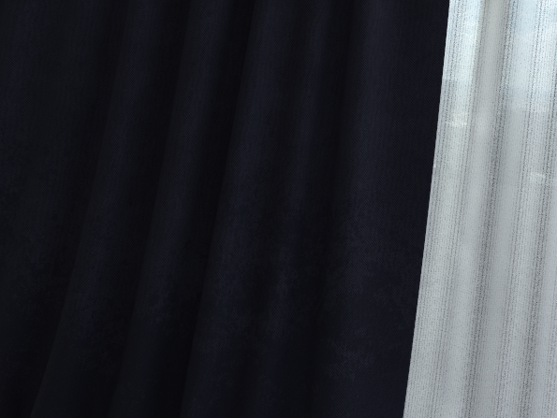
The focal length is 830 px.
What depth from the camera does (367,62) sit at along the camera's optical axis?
2.13 meters

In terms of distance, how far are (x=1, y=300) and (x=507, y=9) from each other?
1.59 metres

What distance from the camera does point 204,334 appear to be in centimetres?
219

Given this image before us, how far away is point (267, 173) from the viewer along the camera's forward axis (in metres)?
2.22

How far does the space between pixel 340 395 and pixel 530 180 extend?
734 mm

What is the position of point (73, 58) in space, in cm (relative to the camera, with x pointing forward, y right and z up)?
(230, -58, 42)

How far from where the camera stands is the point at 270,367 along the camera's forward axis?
2211 mm

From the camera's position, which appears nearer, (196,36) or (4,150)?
(196,36)

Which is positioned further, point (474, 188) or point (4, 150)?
point (4, 150)

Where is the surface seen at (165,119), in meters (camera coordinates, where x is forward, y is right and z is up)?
(2.32, -0.32, 0.25)

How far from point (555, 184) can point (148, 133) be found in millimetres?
1104

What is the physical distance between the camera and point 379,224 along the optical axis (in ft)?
7.08

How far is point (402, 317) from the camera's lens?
2.16 m

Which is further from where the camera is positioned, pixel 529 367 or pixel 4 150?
pixel 4 150

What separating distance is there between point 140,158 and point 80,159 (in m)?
0.18

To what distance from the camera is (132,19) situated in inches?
88.4

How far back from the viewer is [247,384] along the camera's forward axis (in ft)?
7.32

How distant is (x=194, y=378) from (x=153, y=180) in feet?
1.79

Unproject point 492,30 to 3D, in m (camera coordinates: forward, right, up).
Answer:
(2.16, 0.57, 0.47)

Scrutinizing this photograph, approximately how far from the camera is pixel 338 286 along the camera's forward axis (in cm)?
215

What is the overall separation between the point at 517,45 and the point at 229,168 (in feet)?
2.67
